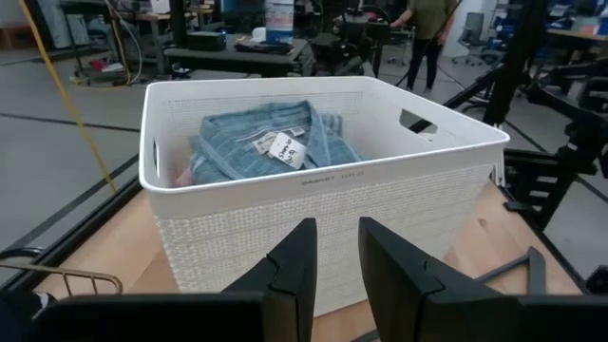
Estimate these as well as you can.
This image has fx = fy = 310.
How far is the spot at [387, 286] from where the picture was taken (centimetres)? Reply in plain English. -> The depth of the spot at [387, 286] is 7.7 centimetres.
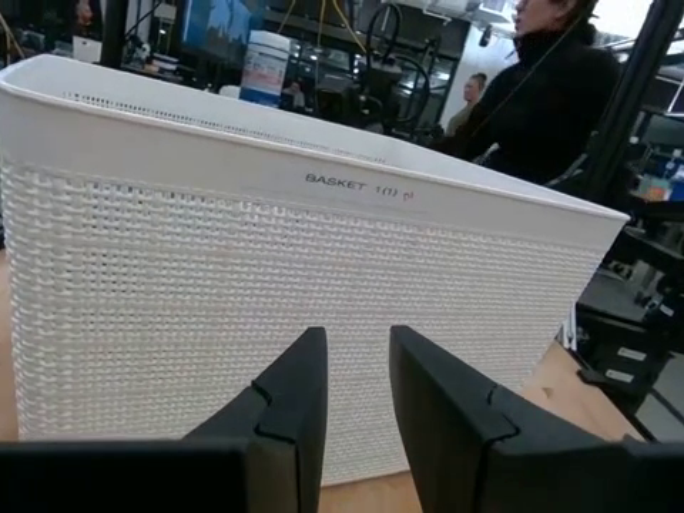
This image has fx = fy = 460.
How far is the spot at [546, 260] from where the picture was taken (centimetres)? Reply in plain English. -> The depth of the spot at [546, 260] is 28.8 centimetres.
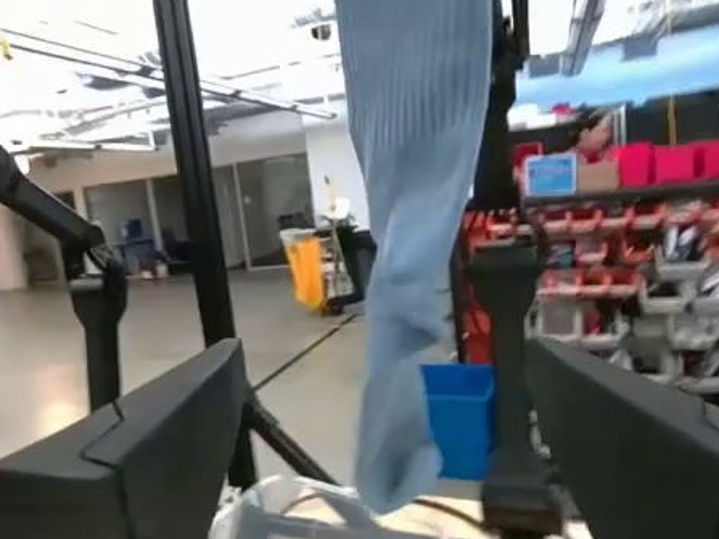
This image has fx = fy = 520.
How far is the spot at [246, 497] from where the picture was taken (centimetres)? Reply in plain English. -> The depth of the spot at [246, 497] is 61.1 centimetres.
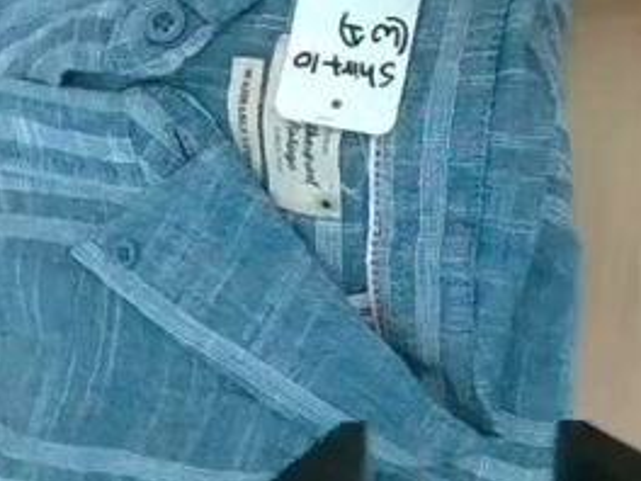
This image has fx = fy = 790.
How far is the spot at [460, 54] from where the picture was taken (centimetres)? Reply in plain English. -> The depth of the spot at [460, 54] is 22.3 centimetres.
